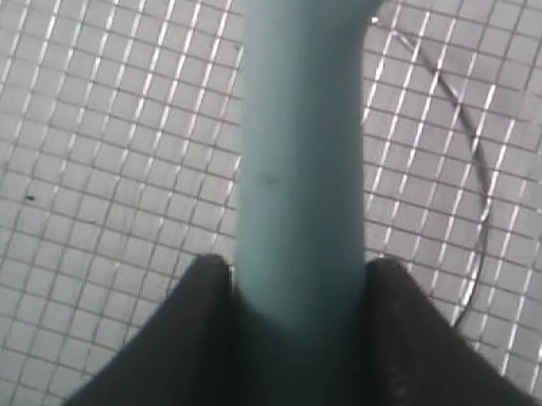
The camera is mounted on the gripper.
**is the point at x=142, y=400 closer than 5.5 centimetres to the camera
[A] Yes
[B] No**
[B] No

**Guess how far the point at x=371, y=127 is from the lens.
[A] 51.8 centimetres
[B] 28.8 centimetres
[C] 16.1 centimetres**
[C] 16.1 centimetres

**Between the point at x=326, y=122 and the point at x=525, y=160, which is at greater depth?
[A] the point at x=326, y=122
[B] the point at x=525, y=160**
[B] the point at x=525, y=160

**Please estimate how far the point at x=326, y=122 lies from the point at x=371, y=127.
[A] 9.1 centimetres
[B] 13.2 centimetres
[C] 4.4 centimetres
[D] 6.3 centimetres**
[D] 6.3 centimetres

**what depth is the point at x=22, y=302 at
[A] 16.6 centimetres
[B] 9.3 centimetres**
[A] 16.6 centimetres

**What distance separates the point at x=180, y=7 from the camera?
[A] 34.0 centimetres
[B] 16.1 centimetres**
[B] 16.1 centimetres

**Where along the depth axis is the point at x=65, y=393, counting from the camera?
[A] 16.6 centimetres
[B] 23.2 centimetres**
[A] 16.6 centimetres

